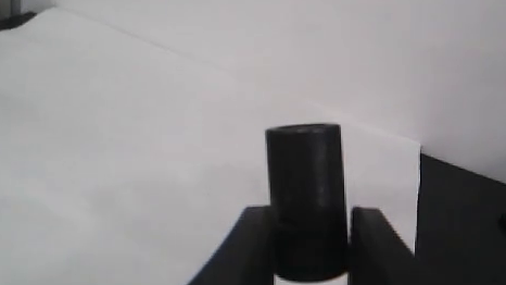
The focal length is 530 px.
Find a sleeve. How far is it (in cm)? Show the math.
Location: (304, 171)
Endpoints: (302, 125), (314, 281)
Apparent span = √((314 - 302)² + (281 - 125)²) = 156 px
Physical span ≈ 3.3 cm
Depth = focal length × physical span / apparent span = 530 × 3.3 / 156 = 11.2 cm
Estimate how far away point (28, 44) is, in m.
0.660
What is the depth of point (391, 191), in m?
0.607
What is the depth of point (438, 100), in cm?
64.4
